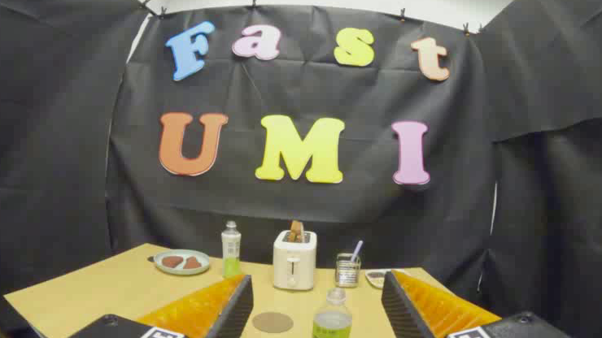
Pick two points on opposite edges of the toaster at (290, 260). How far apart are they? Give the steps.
Actual size ~ 12.3 cm
Opposite edges: (272, 260), (316, 260)
Size in pixels = 316 - 272 = 44 px
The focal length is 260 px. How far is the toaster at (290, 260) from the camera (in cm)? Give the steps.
Distance = focal length * actual size / size in pixels = 260 * 12.3 / 44 = 72.7 cm
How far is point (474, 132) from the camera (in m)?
1.019
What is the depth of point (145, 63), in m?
1.033
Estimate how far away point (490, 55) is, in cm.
97.2
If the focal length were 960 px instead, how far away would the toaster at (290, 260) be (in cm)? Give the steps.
Distance = focal length * actual size / size in pixels = 960 * 12.3 / 44 = 268.4 cm
